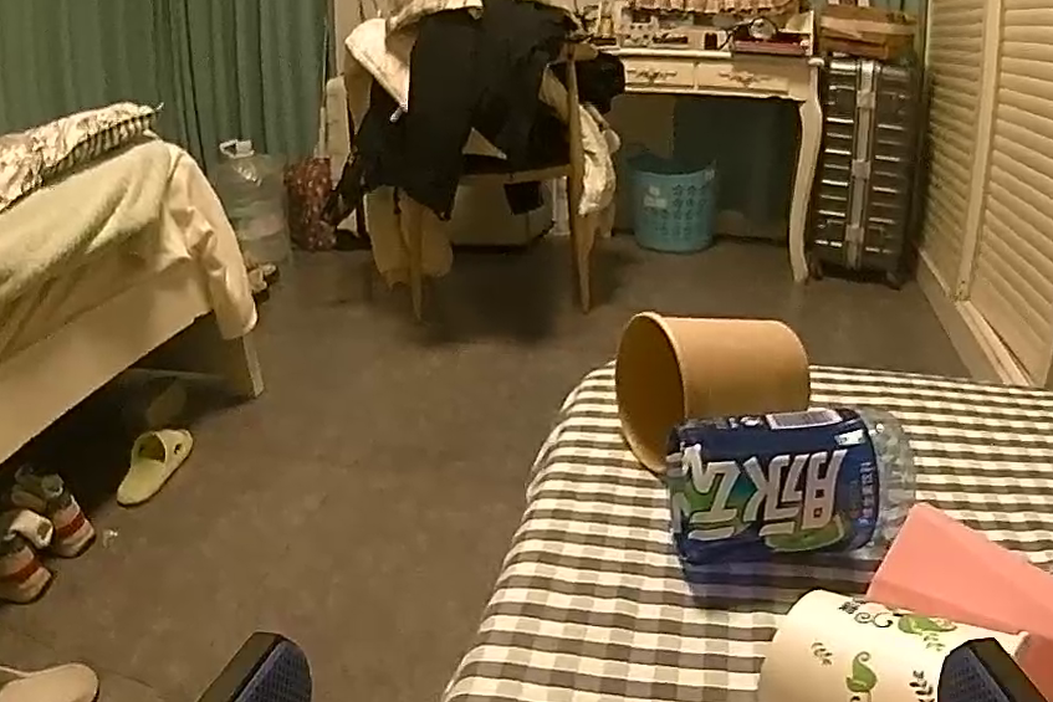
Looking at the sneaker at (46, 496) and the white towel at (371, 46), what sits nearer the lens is the sneaker.
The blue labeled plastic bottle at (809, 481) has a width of 6.3 centimeters.
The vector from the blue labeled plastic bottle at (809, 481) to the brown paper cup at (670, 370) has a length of 13.6 centimeters.
